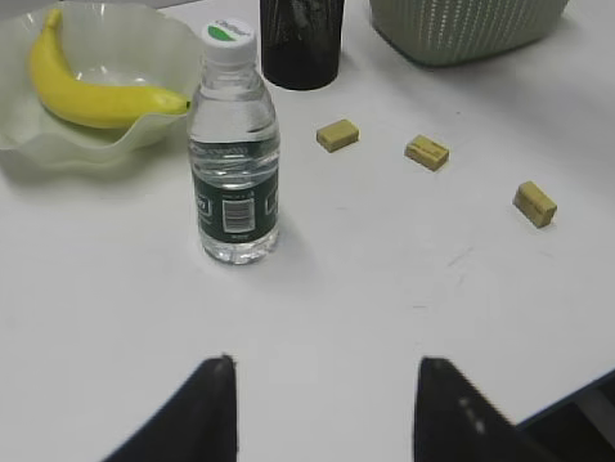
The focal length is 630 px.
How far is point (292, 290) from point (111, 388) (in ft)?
0.433

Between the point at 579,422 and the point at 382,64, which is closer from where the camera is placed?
the point at 382,64

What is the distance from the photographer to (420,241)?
0.473 m

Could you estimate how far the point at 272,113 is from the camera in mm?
378

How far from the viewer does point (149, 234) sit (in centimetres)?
46.6

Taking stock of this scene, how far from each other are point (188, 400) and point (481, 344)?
13.59 inches

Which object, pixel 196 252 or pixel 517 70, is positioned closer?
pixel 196 252

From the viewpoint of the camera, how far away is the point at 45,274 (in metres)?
0.437

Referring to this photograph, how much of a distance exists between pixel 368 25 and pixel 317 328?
400 mm

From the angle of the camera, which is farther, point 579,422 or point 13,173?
point 579,422

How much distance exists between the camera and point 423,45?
614 mm

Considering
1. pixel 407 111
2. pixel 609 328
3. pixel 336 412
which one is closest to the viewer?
pixel 336 412

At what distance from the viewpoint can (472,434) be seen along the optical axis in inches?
3.48

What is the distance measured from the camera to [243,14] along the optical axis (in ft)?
2.271

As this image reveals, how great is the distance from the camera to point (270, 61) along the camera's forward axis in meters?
0.594

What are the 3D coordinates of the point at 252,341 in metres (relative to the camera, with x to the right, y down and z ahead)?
(-0.035, 0.071, 0.407)

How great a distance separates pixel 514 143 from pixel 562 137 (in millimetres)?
47

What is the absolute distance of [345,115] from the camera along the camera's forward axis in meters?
0.577

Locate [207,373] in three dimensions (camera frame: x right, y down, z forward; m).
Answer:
(-0.017, 0.024, 0.108)

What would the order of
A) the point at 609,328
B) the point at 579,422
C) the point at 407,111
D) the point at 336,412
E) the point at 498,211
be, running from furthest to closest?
1. the point at 579,422
2. the point at 407,111
3. the point at 498,211
4. the point at 609,328
5. the point at 336,412

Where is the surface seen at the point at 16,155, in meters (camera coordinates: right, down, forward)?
(-0.237, -0.062, 0.519)

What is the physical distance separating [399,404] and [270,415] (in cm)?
7.7

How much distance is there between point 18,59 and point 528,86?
0.471 m
